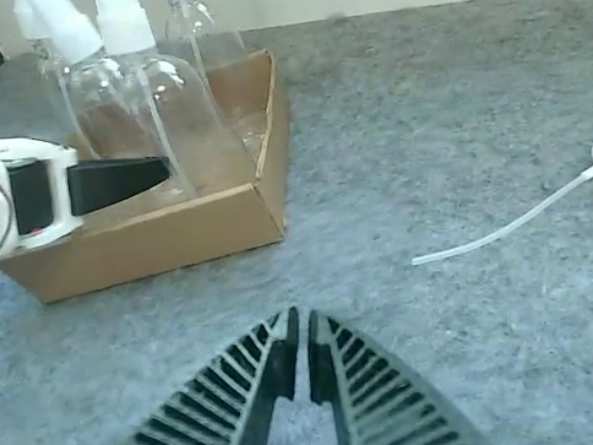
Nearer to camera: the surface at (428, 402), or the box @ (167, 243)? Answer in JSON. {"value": "surface at (428, 402)"}
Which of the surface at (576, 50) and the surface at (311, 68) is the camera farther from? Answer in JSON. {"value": "surface at (311, 68)"}
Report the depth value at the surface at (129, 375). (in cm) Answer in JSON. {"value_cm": 27.0}
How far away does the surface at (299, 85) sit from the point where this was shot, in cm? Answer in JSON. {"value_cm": 41.1}
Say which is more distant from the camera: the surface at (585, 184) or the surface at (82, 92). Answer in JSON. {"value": "surface at (82, 92)"}
